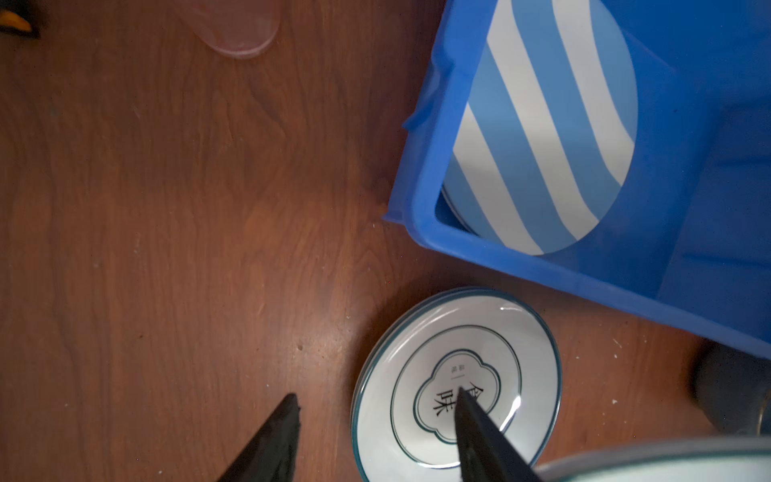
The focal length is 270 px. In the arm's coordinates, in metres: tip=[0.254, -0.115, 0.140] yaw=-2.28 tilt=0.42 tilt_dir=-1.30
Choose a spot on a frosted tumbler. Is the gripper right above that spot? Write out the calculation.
Frosted tumbler: at (237, 25)
Going straight down, the gripper lands at: (337, 297)
Error right in the image: about -0.062 m
Error up in the image: about 0.178 m
Image right, in the arm's axes = (cos(yaw), sin(yaw)) = (cos(-2.28), sin(-2.28)) = (-0.651, -0.759)
Image up, in the arm's axes = (-sin(yaw), cos(yaw)) = (0.759, -0.651)
Move = error right * image right + error up * image up = -0.062 * (-0.651, -0.759) + 0.178 * (0.759, -0.651) = (0.175, -0.069) m
Goal = tip + move = (0.254, -0.115) + (0.175, -0.069) = (0.429, -0.184) m
Distance to move = sqrt(0.175^2 + (-0.069)^2) = 0.188 m
Lined up (within 0.02 m)? 0.188 >= 0.02, so no
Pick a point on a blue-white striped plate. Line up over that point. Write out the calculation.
Blue-white striped plate: at (544, 143)
Going straight down, the gripper lands at: (337, 297)
Error right in the image: about 0.168 m
Error up in the image: about 0.116 m
Image right, in the arm's axes = (cos(yaw), sin(yaw)) = (cos(-2.28), sin(-2.28)) = (-0.651, -0.759)
Image up, in the arm's axes = (-sin(yaw), cos(yaw)) = (0.759, -0.651)
Move = error right * image right + error up * image up = 0.168 * (-0.651, -0.759) + 0.116 * (0.759, -0.651) = (-0.021, -0.203) m
Goal = tip + move = (0.254, -0.115) + (-0.021, -0.203) = (0.233, -0.318) m
Distance to move = sqrt((-0.021)^2 + (-0.203)^2) = 0.204 m
Lined up before moving (within 0.02 m)? 0.204 >= 0.02, so no
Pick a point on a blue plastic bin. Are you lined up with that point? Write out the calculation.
Blue plastic bin: at (673, 260)
Going straight down, the gripper lands at: (337, 297)
Error right in the image: about 0.369 m
Error up in the image: about 0.015 m
Image right, in the arm's axes = (cos(yaw), sin(yaw)) = (cos(-2.28), sin(-2.28)) = (-0.651, -0.759)
Image up, in the arm's axes = (-sin(yaw), cos(yaw)) = (0.759, -0.651)
Move = error right * image right + error up * image up = 0.369 * (-0.651, -0.759) + 0.015 * (0.759, -0.651) = (-0.229, -0.290) m
Goal = tip + move = (0.254, -0.115) + (-0.229, -0.290) = (0.025, -0.405) m
Distance to move = sqrt((-0.229)^2 + (-0.290)^2) = 0.370 m
Lined up (within 0.02 m)? 0.370 >= 0.02, so no
